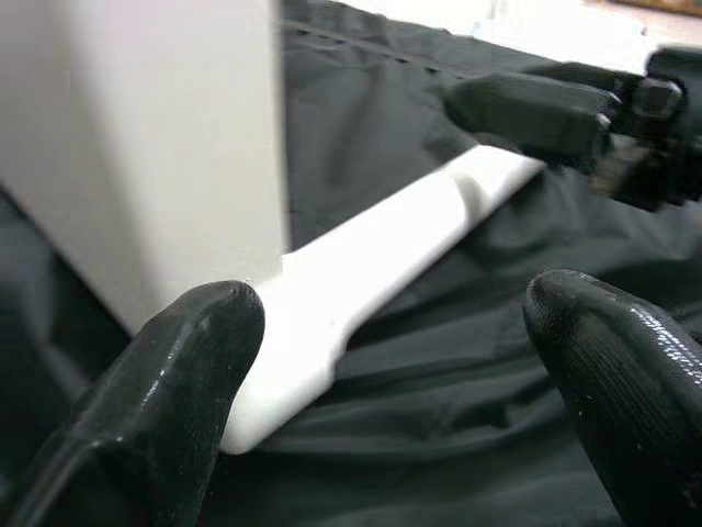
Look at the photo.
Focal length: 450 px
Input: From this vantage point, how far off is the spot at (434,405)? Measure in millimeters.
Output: 172 mm
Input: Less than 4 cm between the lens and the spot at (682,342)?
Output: no
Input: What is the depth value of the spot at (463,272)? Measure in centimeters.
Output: 22.1 cm
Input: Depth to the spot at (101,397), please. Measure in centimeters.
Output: 5.9 cm
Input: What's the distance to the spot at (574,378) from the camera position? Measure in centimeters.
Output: 7.9 cm
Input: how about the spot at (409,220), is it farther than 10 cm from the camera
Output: yes
